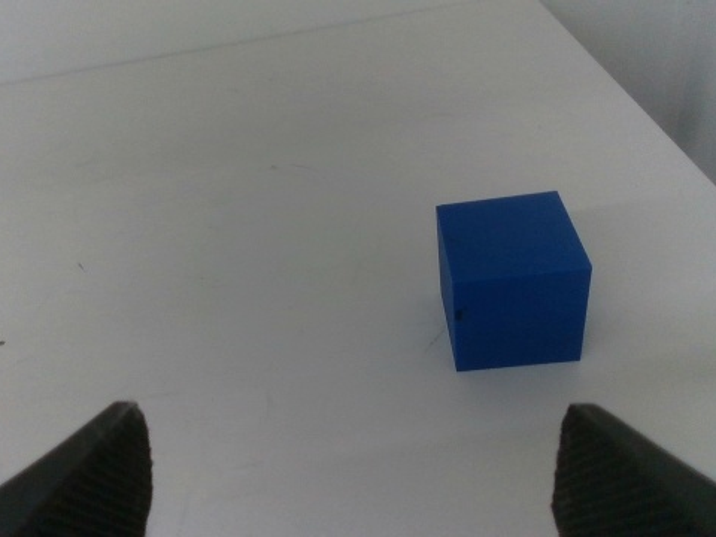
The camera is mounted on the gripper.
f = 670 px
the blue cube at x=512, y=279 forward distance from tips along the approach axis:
130 mm
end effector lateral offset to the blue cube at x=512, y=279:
Right: 63 mm
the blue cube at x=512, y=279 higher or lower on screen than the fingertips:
Higher
